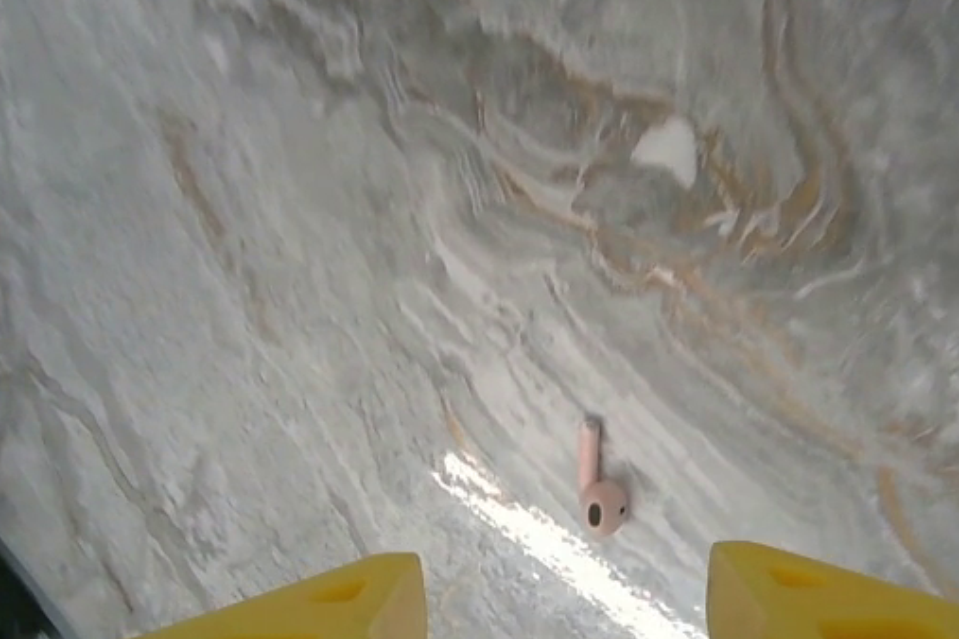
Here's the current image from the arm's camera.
The pale pink earbud is on the left or the right of the end effector? right
Along the approach axis only, how far from the fingertips to the pale pink earbud (inches)? No need to be exact. Spell it out. four inches
